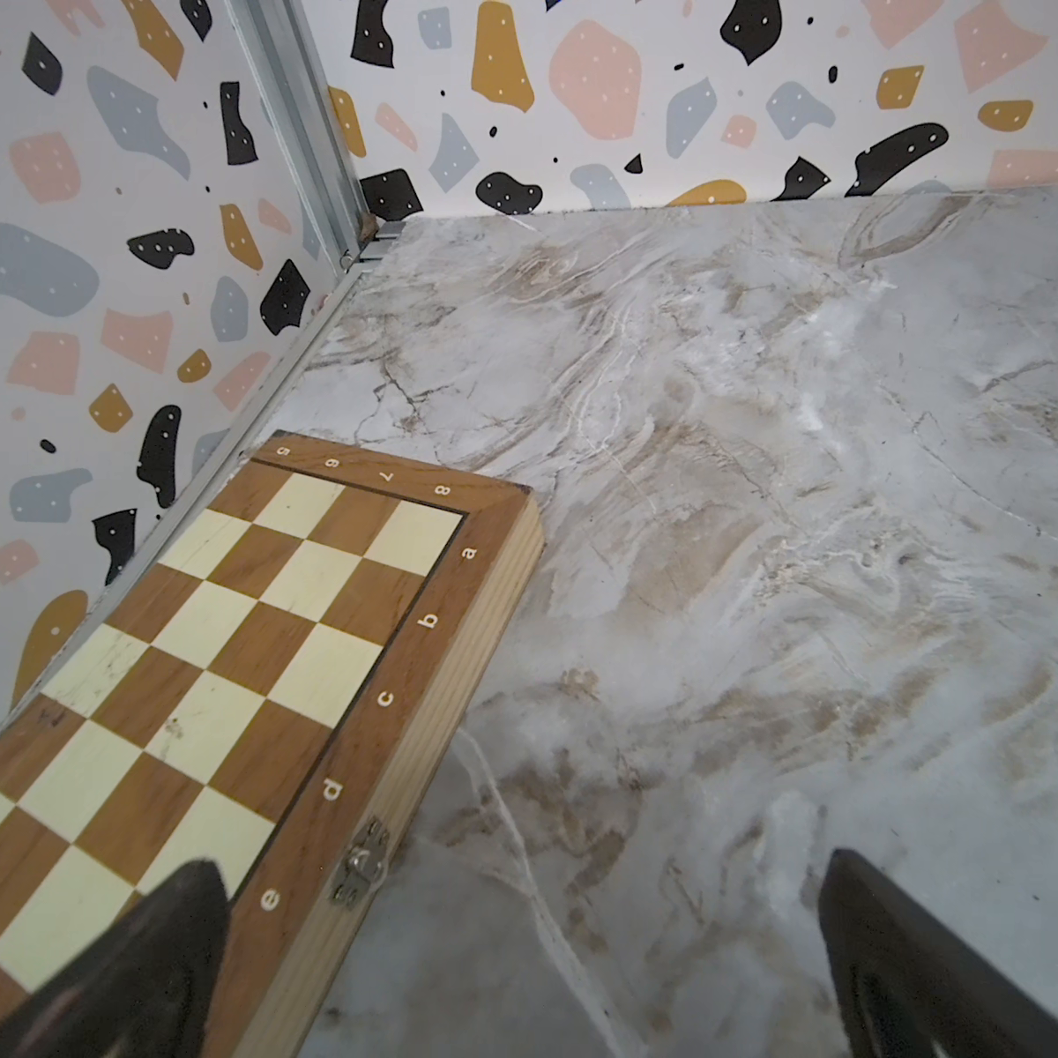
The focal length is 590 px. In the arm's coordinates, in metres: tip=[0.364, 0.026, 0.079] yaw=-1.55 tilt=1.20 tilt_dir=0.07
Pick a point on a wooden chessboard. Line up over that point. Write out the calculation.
Wooden chessboard: at (244, 721)
Going straight down, the gripper lands at: (564, 968)
Error right in the picture: about -0.086 m
Error up in the picture: about 0.054 m
Picture right, in the arm's axes = (cos(yaw), sin(yaw)) = (cos(-1.55), sin(-1.55)) = (0.021, -1.000)
Picture up, in the arm's axes = (-sin(yaw), cos(yaw)) = (1.000, 0.021)
Move = error right * picture right + error up * picture up = -0.086 * (0.021, -1.000) + 0.054 * (1.000, 0.021) = (0.052, 0.087) m
New position = tip + move = (0.364, 0.026) + (0.052, 0.087) = (0.416, 0.113) m
Length of the move = sqrt(0.052^2 + 0.087^2) = 0.101 m
Lined up already (within 0.02 m)? 0.101 >= 0.02, so no
